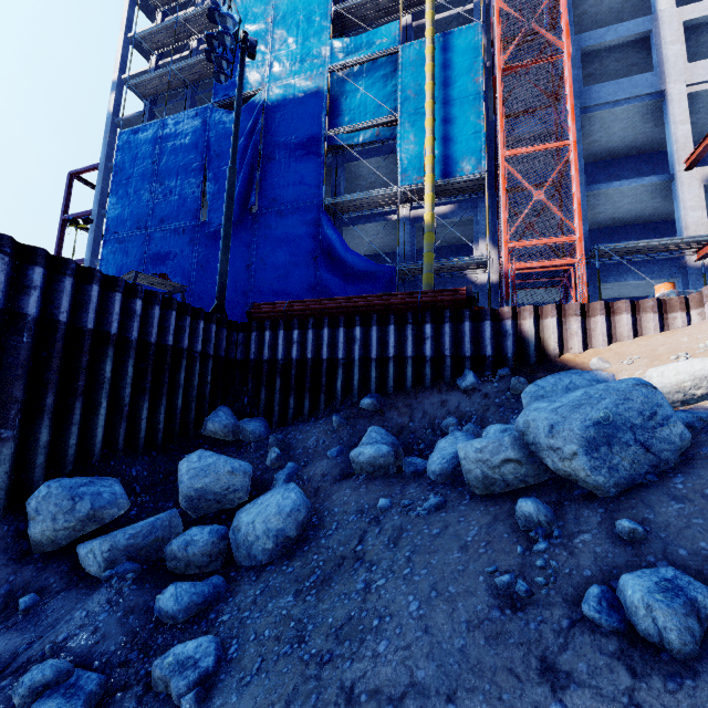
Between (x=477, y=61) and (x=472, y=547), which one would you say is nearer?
(x=472, y=547)

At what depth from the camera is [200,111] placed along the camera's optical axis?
2252cm

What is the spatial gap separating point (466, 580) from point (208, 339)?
9.15 meters

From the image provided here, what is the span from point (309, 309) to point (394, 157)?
45.9ft

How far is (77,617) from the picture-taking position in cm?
436

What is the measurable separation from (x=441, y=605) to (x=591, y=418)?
96.2 inches

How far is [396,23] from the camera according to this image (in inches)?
737

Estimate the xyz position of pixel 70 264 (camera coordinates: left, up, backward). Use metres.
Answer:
(5.43, 1.70, -6.78)

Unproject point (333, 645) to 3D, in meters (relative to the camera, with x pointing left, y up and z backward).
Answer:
(0.19, -2.70, -3.28)

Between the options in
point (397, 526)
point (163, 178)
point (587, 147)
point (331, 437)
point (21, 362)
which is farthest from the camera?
point (163, 178)

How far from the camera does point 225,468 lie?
677 centimetres

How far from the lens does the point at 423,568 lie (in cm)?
369

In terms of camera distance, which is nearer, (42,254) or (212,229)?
(42,254)

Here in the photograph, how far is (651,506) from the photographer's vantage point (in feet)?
10.9

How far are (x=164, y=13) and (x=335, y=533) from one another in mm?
40848

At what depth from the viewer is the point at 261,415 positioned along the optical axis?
10781mm

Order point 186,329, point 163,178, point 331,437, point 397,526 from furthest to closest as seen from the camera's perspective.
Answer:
point 163,178 > point 186,329 > point 331,437 > point 397,526

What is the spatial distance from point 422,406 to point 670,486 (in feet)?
18.2

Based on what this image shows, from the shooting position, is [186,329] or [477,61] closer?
[186,329]

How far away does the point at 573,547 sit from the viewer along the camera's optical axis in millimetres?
3215

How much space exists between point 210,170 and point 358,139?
9.01m

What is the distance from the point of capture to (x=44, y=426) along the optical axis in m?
6.33

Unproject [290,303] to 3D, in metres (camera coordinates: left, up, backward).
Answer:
(2.05, 1.62, -11.41)
